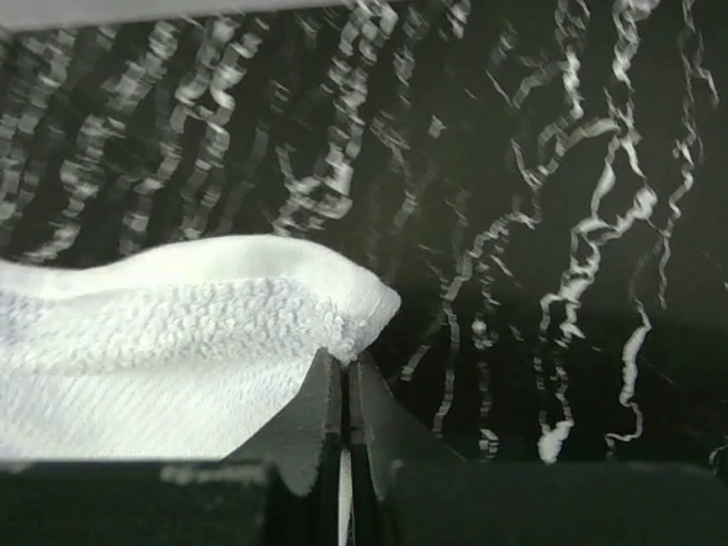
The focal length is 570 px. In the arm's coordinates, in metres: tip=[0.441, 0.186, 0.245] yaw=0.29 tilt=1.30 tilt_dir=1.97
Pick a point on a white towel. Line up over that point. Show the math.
White towel: pixel (163, 353)
Spot straight below the gripper: (487, 461)
Gap right in the picture ≈ -0.055 m
Gap up in the picture ≈ 0.007 m
Picture right, in the arm's axes = (cos(yaw), sin(yaw)) = (cos(0.29), sin(0.29)) = (0.958, 0.286)
Picture up, in the arm's axes = (-sin(yaw), cos(yaw)) = (-0.286, 0.958)
Move = gap right · picture right + gap up · picture up = -0.055 · (0.958, 0.286) + 0.007 · (-0.286, 0.958) = (-0.055, -0.009) m
Target = tip + move = (0.441, 0.186) + (-0.055, -0.009) = (0.386, 0.177) m
Length of the move = √((-0.055)² + (-0.009)²) = 0.056 m
Lined up already (within 0.02 m)? 0.056 ≥ 0.02, so no
